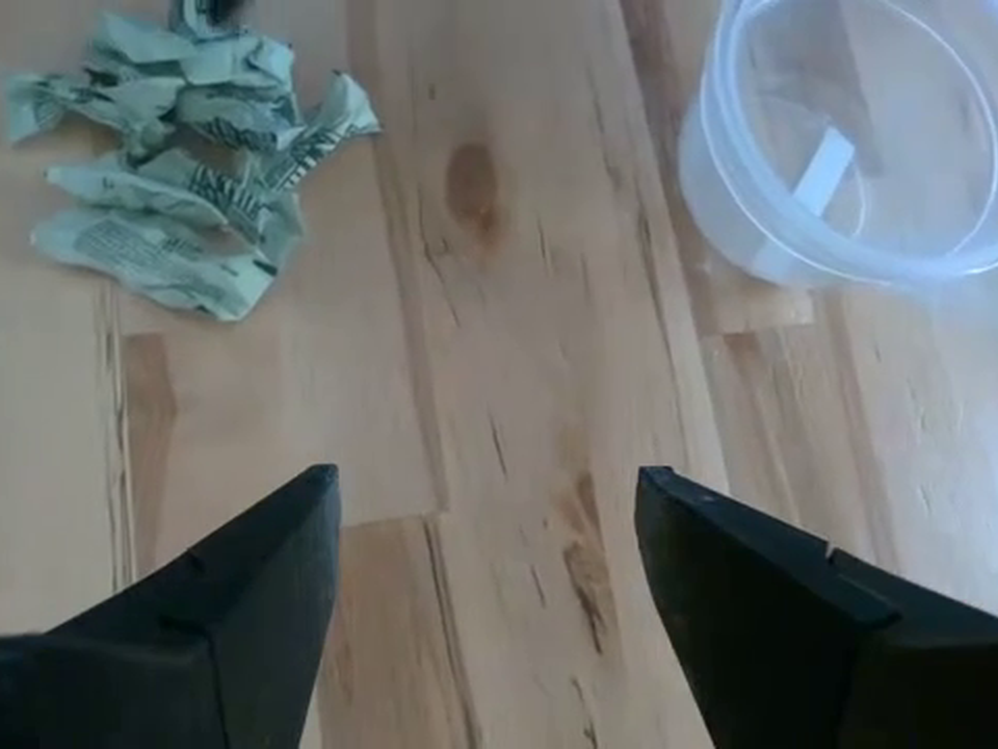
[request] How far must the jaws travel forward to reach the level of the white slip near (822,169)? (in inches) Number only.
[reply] 5.9
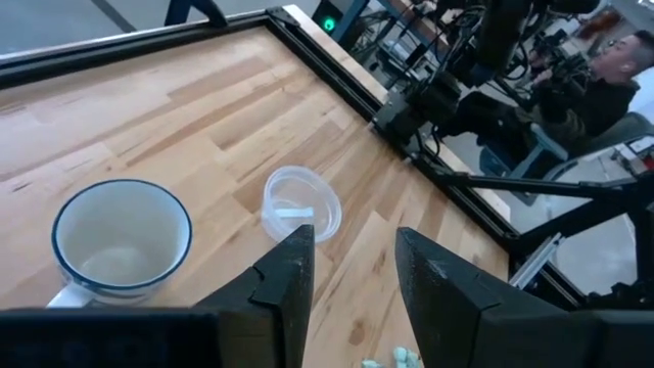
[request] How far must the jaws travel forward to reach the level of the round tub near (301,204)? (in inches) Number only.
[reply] 13.5
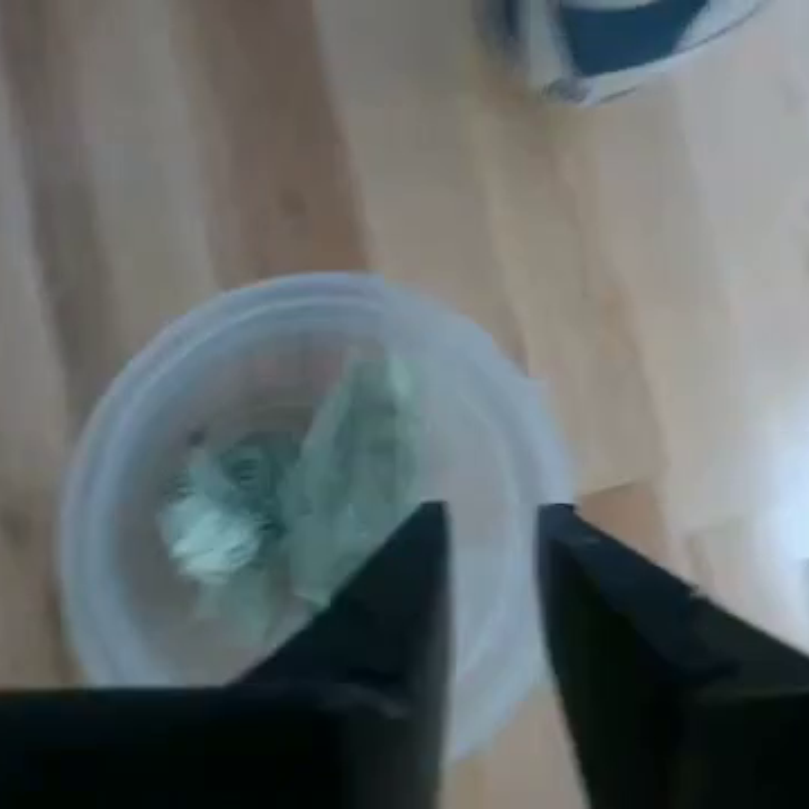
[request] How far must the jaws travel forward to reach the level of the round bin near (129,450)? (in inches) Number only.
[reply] 1.2
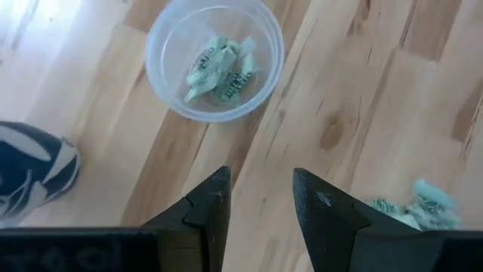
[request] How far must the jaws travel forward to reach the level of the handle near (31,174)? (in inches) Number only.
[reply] 2.5
